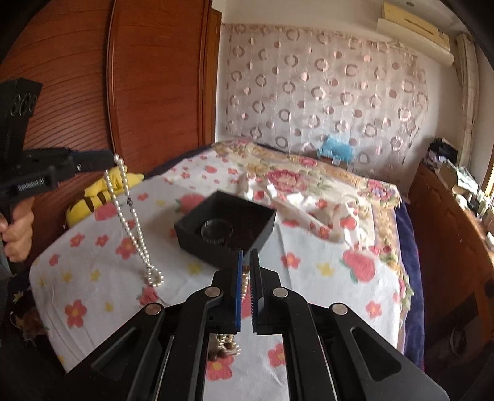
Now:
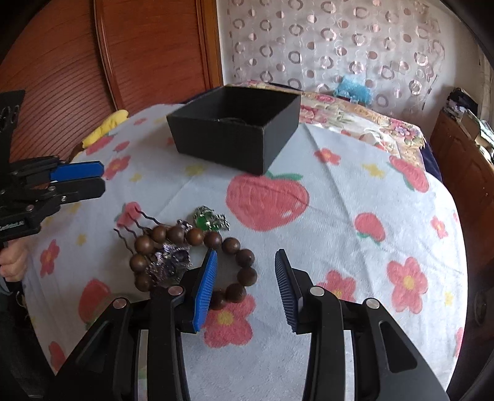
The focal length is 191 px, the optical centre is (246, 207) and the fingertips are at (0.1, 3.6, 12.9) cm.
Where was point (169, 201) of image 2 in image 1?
[178, 292]
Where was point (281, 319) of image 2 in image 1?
[248, 367]
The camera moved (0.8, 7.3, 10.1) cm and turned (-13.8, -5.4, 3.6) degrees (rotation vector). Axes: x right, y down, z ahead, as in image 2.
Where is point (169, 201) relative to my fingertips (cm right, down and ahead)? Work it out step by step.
In image 1: (178, 292)
Lens distortion: too large to triangulate
Estimated depth ~ 18.2 cm
Right of the camera ~ -7.8 cm
Down from the camera ~ -0.6 cm
Offset = (right, down, depth) - fingertips = (-7.8, -0.6, 18.2) - (0.1, 3.6, 12.9) = (-7.9, -4.2, 5.3) cm
Would the fingertips close on that exact spot? no
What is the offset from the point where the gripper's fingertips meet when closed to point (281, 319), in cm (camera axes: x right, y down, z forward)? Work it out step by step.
In image 1: (248, 367)
Lens distortion: too large to triangulate
Estimated depth ~ 11.0 cm
Right of the camera ~ 2.3 cm
Down from the camera ~ 7.5 cm
Offset = (right, down, depth) - fingertips = (2.3, 7.5, 11.0) - (0.1, 3.6, 12.9) = (2.2, 3.9, -1.9) cm
Would the fingertips close on that exact spot? no
